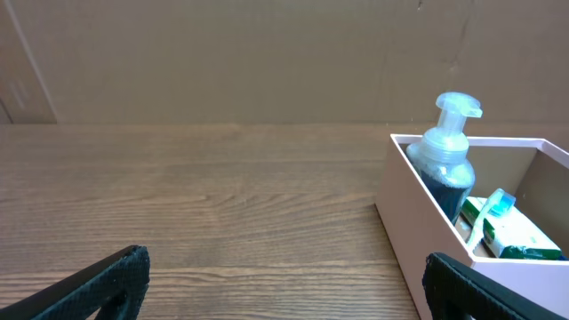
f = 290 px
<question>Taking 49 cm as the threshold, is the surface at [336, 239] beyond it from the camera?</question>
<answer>nope</answer>
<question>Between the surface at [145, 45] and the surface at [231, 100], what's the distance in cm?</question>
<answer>18.2 cm</answer>
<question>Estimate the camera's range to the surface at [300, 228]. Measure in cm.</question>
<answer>35.0 cm</answer>
